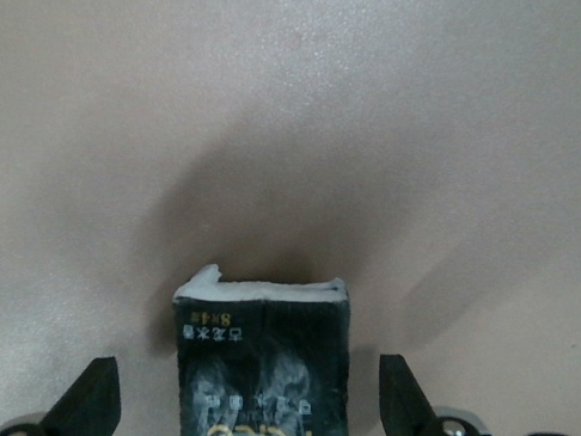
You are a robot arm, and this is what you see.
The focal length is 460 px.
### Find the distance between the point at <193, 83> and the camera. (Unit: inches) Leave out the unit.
5.6

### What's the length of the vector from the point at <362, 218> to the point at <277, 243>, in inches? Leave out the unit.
1.2

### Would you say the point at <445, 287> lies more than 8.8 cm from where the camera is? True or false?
True

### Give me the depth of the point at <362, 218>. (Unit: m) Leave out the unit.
0.154

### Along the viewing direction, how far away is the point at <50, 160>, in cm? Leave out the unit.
14.8

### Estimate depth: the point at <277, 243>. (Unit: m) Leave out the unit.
0.156

